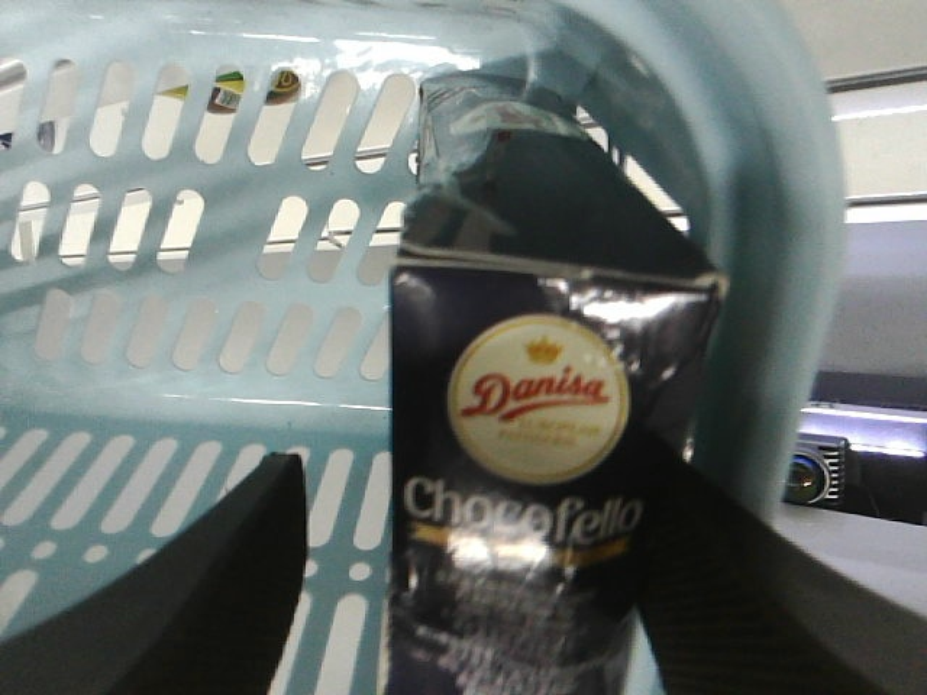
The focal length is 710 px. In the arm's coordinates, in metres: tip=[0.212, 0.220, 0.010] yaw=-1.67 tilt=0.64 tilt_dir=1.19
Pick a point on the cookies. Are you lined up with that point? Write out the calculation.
Cookies: pixel (536, 479)
Going straight down, the gripper lands at: (466, 509)
Offset right in the picture ≈ 0.022 m
Offset up in the picture ≈ 0.017 m
Picture right, in the arm's axes = (cos(yaw), sin(yaw)) = (cos(-1.67), sin(-1.67)) = (-0.099, -0.995)
Picture up, in the arm's axes = (-sin(yaw), cos(yaw)) = (0.995, -0.099)
Move = offset right × picture right + offset up × picture up = 0.022 × (-0.099, -0.995) + 0.017 × (0.995, -0.099) = (0.015, -0.024) m
Target = tip + move = (0.212, 0.220) + (0.015, -0.024) = (0.227, 0.196) m
Distance to move = √(0.015² + (-0.024)²) = 0.028 m
Lined up (within 0.02 m)? 0.028 ≥ 0.02, so no
